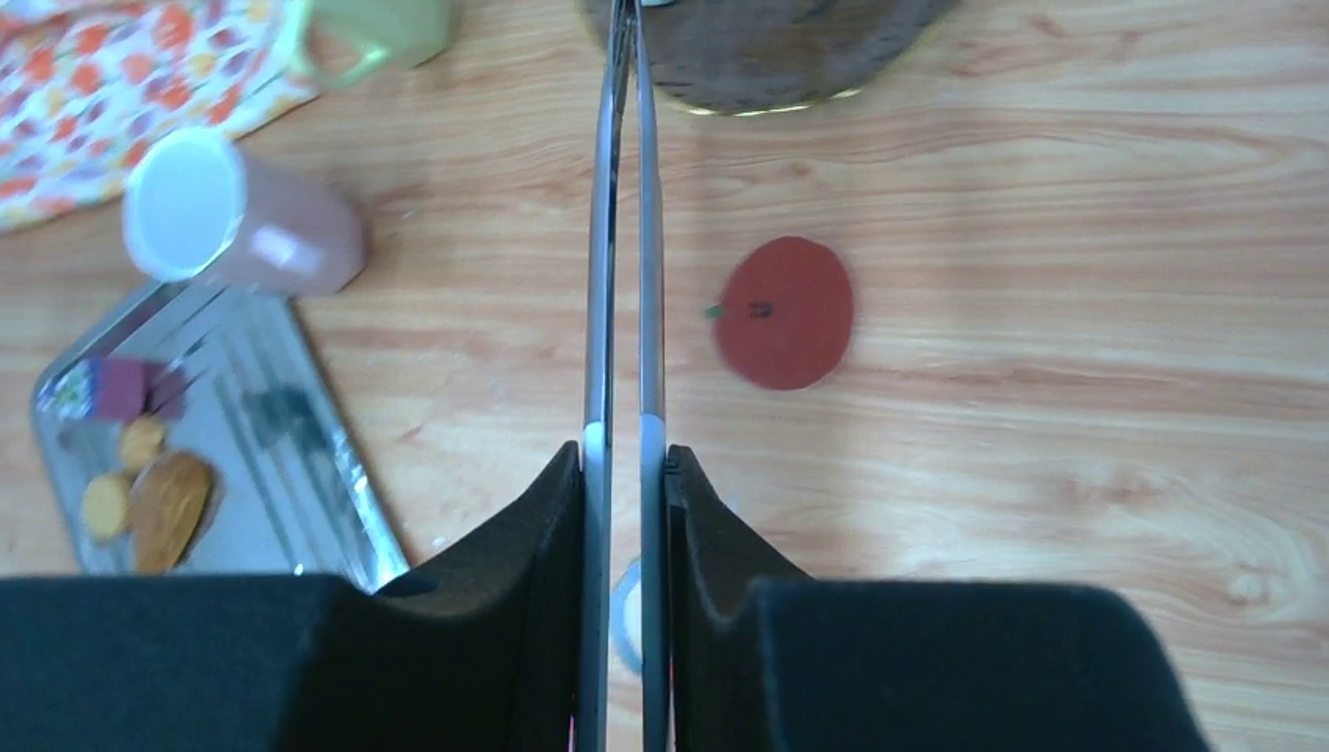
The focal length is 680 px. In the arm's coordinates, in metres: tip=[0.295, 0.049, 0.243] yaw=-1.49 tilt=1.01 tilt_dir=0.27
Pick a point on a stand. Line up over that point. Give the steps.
Stand: at (785, 54)
Spot straight below the gripper: (772, 452)
Gap right in the picture ≈ 0.015 m
Gap up in the picture ≈ 0.215 m
Picture right, in the arm's axes = (cos(yaw), sin(yaw)) = (cos(-1.49), sin(-1.49)) = (0.081, -0.997)
Picture up, in the arm's axes = (-sin(yaw), cos(yaw)) = (0.997, 0.081)
Move = gap right · picture right + gap up · picture up = 0.015 · (0.081, -0.997) + 0.215 · (0.997, 0.081) = (0.216, 0.002) m
Goal = tip + move = (0.295, 0.049) + (0.216, 0.002) = (0.511, 0.051) m
Length of the move = √(0.216² + 0.002²) = 0.216 m
Already lined up (within 0.02 m)? 0.216 ≥ 0.02, so no
